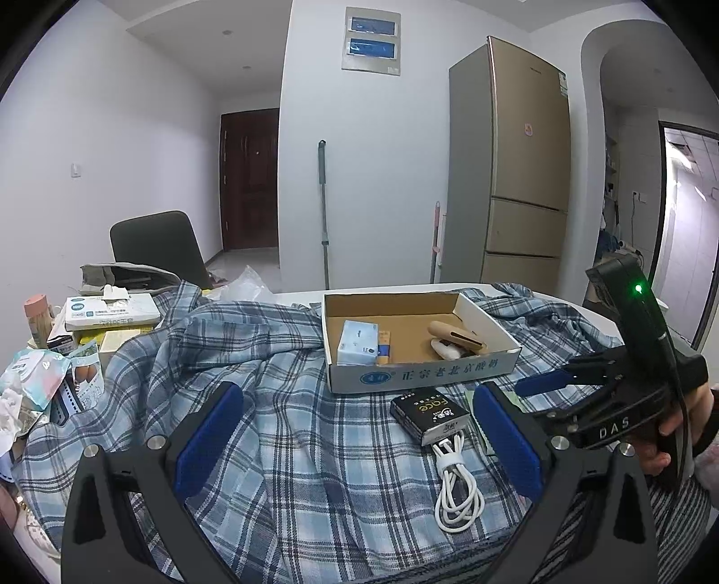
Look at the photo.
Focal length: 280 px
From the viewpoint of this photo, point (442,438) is 21 centimetres away.
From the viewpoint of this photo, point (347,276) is 158 centimetres away.
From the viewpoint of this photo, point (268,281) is 283 centimetres away.
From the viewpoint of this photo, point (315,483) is 18 centimetres away.
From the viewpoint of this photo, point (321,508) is 16 centimetres away.
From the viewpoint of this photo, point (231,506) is 15 centimetres away.
